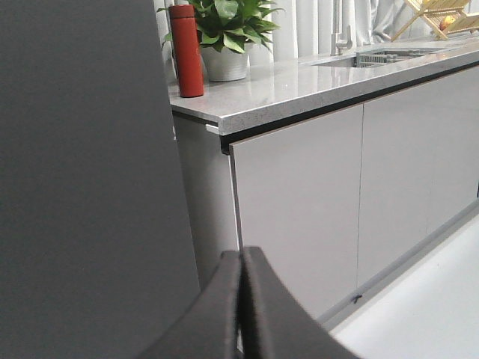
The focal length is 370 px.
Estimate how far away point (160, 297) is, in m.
0.734
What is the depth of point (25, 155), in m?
0.530
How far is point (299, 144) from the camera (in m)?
0.924
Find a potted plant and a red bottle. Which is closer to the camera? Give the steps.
Potted plant: at (224, 34), depth ≈ 104.0 cm
Red bottle: at (185, 51), depth ≈ 92.6 cm
Comparison: 92.6 < 104.0
Closer: red bottle
